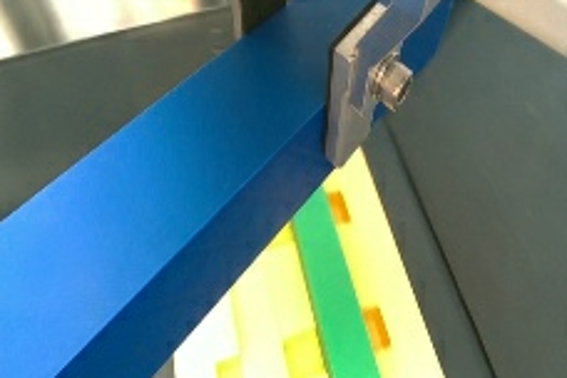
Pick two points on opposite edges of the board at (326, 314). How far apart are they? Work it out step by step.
True size ~ 22.7 cm
Opposite edges: (175, 369), (409, 284)
Size in pixels = sqrt((409 - 175)**2 + (369 - 284)**2) = 249 px
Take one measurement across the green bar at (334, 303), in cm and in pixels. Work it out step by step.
True size ~ 3.9 cm
Opposite edges: (313, 309), (356, 297)
Size in pixels = sqrt((356 - 313)**2 + (309 - 297)**2) = 45 px
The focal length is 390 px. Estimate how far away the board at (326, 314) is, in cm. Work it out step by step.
Depth = focal length * true size / size in pixels = 390 * 22.7 / 249 = 35.6 cm
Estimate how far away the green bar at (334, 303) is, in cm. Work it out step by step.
Depth = focal length * true size / size in pixels = 390 * 3.9 / 45 = 33.8 cm
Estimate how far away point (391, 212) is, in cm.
47.6
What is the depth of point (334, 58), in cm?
10.7
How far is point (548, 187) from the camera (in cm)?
37.4
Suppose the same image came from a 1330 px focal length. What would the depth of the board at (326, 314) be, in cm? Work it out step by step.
Depth = focal length * true size / size in pixels = 1330 * 22.7 / 249 = 121.2 cm
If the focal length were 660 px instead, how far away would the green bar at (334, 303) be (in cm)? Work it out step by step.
Depth = focal length * true size / size in pixels = 660 * 3.9 / 45 = 57.2 cm
